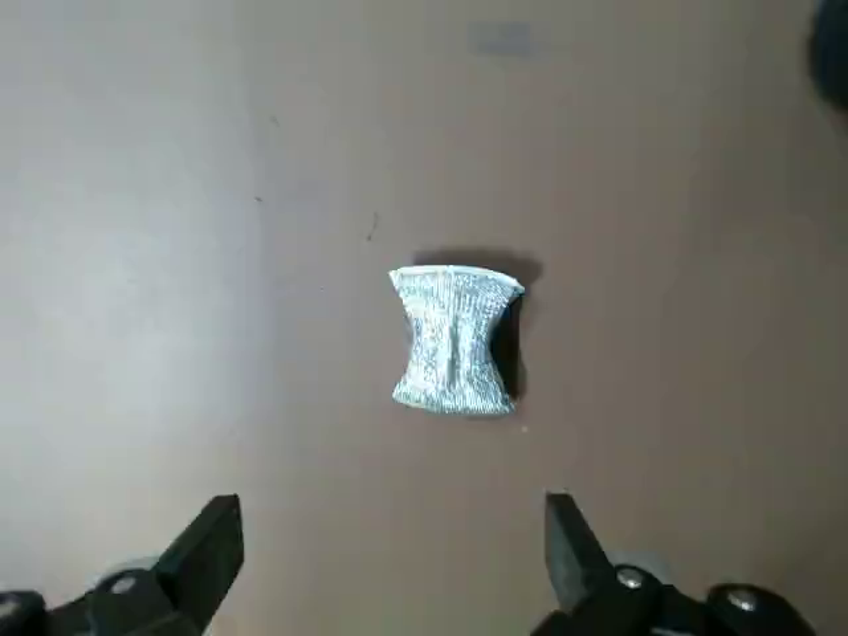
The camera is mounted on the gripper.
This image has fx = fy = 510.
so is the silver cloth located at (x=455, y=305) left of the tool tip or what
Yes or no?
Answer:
No
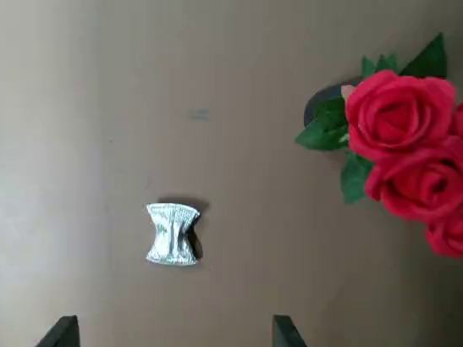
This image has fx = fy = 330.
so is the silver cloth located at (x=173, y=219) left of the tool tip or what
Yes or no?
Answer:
Yes
